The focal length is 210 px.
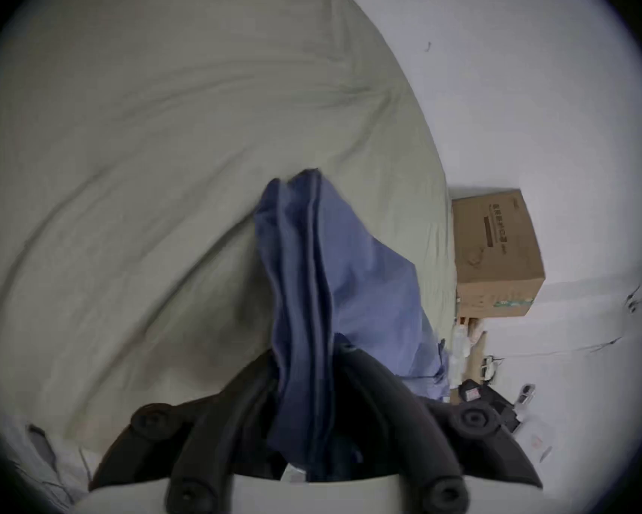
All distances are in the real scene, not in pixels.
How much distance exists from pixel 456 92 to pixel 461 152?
337 mm

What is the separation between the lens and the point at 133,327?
0.219 feet

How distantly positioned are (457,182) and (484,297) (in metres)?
0.669

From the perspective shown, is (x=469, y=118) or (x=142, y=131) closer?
(x=142, y=131)

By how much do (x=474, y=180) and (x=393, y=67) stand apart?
847mm

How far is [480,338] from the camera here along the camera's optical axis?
4.547 ft

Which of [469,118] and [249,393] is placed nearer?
[249,393]

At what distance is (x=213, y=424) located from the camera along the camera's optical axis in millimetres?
44

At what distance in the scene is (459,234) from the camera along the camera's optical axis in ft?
3.410

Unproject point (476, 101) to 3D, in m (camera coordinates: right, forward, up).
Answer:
(0.709, 0.618, 0.684)

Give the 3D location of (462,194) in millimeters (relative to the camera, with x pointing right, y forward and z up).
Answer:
(878, 1104, 376)

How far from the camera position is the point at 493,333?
4.602 ft

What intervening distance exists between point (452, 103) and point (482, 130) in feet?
0.696

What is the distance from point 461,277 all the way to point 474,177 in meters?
0.585

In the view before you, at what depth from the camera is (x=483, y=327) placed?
1.262 meters

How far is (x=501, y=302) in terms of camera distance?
0.877 metres

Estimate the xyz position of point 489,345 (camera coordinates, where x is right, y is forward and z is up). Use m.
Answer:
(1.492, 1.415, -0.802)

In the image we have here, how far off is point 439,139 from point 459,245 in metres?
0.569

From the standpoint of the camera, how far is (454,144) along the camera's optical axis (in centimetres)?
85.8

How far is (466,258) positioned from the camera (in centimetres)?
94.8
